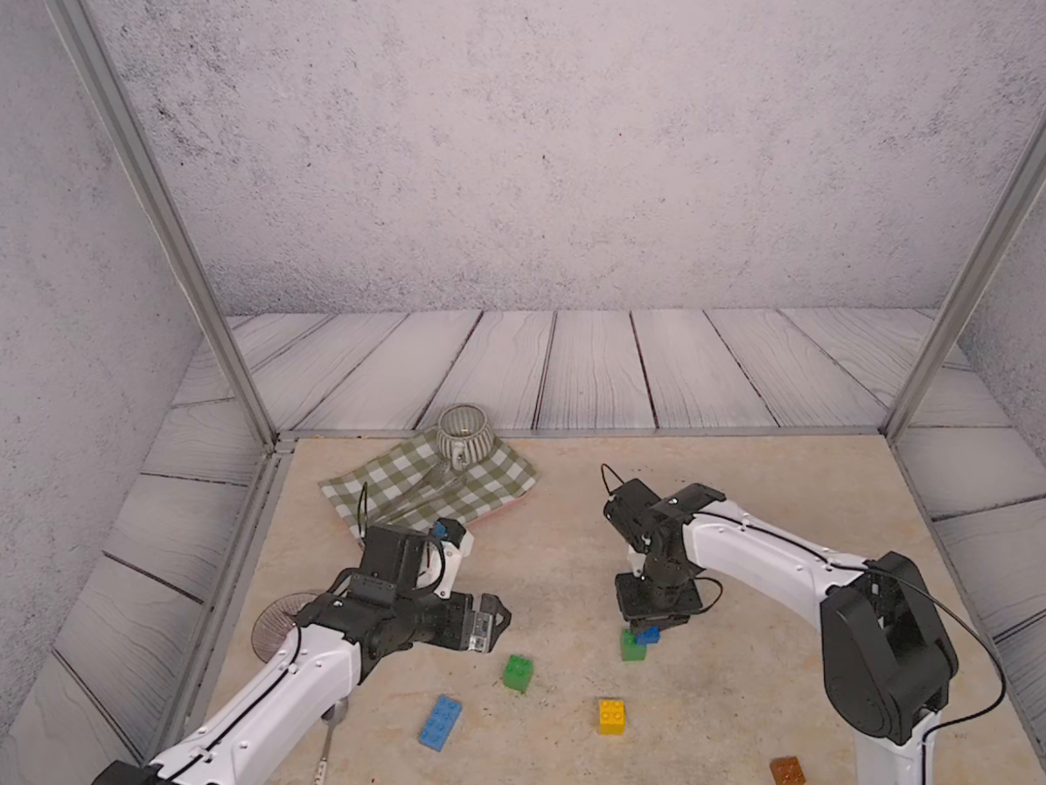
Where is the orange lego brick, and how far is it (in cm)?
(786, 772), 82.7 cm
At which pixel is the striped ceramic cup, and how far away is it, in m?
(465, 438), 1.131 m
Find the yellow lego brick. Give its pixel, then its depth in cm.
(611, 713), 85.5 cm
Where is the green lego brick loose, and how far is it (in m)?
(517, 670), 0.900 m
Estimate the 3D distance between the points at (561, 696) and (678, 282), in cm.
65.3
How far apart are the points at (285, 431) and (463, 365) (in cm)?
38.8
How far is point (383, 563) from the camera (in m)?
0.663
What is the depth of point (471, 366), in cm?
116.2
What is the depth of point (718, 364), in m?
1.170
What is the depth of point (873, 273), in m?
1.028
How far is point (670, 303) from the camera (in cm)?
107.6
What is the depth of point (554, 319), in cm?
109.7
